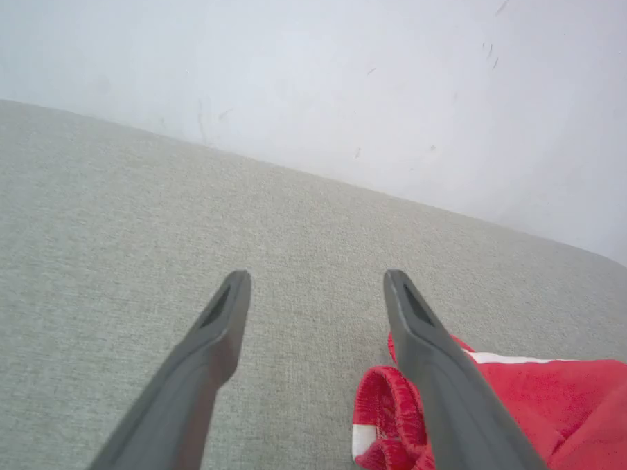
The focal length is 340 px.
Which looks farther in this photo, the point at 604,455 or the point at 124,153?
the point at 124,153

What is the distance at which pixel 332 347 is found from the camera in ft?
0.74

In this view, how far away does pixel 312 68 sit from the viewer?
51.1 cm

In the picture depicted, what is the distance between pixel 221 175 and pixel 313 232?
0.12 metres

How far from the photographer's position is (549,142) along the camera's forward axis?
0.59m

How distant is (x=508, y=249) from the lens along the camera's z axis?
43.2cm

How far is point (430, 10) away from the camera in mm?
462

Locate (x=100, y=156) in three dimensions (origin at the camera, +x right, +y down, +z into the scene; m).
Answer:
(-0.203, -0.075, 0.333)

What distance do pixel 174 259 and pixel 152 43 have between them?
0.40m

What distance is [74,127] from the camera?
373mm

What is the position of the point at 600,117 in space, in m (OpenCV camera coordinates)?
(0.503, -0.207, 0.563)

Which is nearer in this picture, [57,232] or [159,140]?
[57,232]

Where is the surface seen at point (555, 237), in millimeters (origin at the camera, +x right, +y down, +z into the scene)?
(541, 5, 736)

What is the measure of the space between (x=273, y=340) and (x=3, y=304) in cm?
15.3

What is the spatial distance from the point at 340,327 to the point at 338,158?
416 mm

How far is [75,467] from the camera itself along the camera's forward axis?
0.15 metres

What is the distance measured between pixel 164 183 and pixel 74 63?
1.119 feet

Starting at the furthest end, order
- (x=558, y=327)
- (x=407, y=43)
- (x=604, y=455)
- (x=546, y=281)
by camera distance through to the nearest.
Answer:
(x=407, y=43), (x=546, y=281), (x=558, y=327), (x=604, y=455)

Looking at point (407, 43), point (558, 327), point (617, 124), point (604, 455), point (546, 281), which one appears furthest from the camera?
point (617, 124)

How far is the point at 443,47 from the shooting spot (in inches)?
19.39

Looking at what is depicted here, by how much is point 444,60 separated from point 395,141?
0.470 ft

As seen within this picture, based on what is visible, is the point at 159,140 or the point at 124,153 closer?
the point at 124,153

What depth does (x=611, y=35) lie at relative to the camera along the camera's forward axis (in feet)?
1.58
